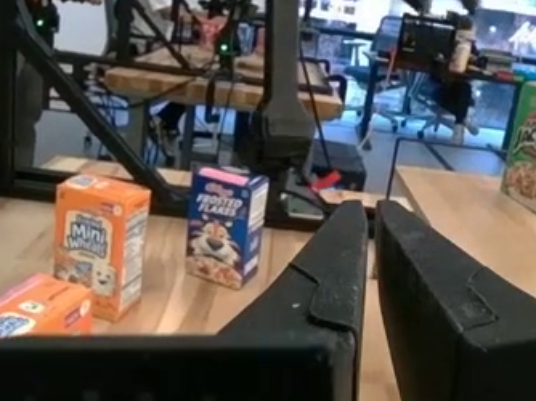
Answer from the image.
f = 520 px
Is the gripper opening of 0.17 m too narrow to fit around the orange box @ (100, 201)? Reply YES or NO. NO
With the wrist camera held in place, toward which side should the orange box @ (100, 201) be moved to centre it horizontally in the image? right
